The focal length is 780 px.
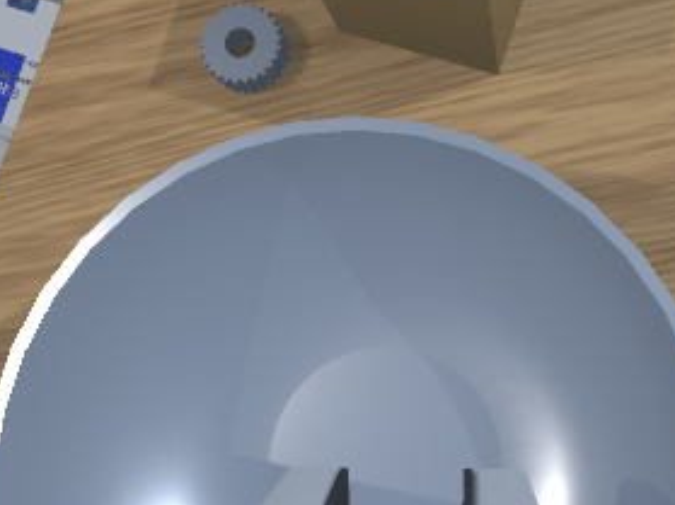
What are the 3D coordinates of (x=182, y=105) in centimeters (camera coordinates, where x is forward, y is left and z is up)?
(24.0, 4.2, 4.1)

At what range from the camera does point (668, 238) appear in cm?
19.7

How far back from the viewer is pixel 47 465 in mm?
191

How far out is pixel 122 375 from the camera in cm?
20.3

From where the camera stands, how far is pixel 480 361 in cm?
20.0

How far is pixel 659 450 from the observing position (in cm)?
16.3

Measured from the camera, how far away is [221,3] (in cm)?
24.2

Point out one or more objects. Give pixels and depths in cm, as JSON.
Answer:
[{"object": "gear", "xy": [233, 37], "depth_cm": 23.3}, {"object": "bowl", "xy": [397, 378], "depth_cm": 20.6}]

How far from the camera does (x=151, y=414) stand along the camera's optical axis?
20.7 centimetres

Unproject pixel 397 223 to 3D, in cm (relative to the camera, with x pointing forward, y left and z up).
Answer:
(19.7, -1.6, 0.7)

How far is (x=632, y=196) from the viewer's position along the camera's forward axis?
0.202m
